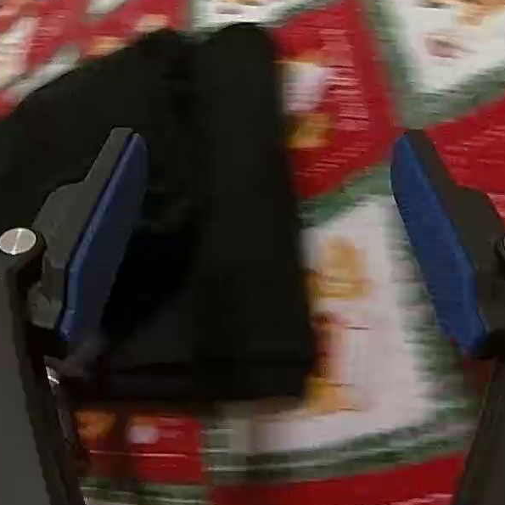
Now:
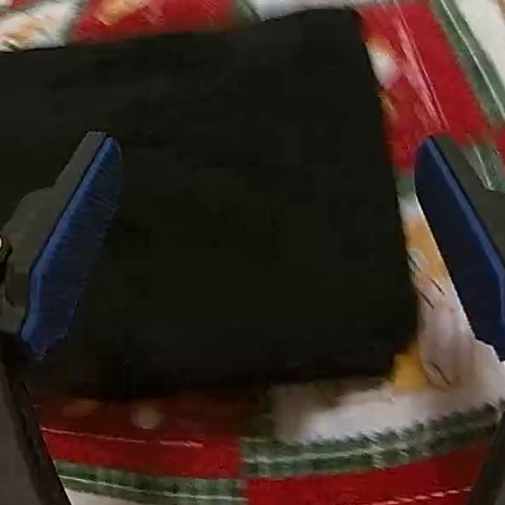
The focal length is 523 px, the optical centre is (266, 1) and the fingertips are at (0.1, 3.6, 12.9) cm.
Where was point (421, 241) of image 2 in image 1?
[338, 260]
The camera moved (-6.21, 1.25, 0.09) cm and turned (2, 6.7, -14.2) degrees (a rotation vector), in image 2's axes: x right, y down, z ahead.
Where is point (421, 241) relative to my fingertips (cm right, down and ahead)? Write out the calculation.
Same point in image 1: (338, 260)
Lens distortion: too large to triangulate
Estimated depth ≈ 14.0 cm
Right of the camera ≈ 4.6 cm
Down from the camera ≈ 7.2 cm
From the fingertips = (right, down, depth) - fingertips = (4.6, 7.2, 14.0) - (0.1, 3.6, 12.9) = (4.5, 3.6, 1.1) cm
Would closing now pinch that exact spot? no
